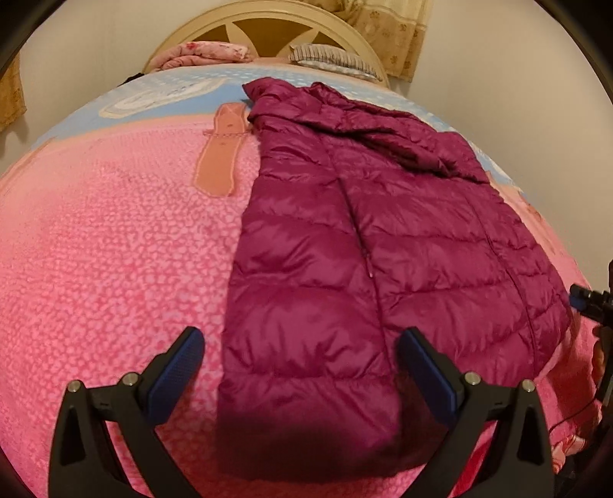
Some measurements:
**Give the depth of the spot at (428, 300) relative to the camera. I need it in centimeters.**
Close to 12.1cm.

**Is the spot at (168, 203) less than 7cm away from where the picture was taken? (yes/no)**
no

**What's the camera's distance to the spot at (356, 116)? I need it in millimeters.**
Somewhere near 250mm.

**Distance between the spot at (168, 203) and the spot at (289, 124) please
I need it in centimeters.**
That's roughly 15.3cm.

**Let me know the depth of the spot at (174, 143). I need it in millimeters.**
218mm.

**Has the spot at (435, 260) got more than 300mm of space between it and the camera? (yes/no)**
no

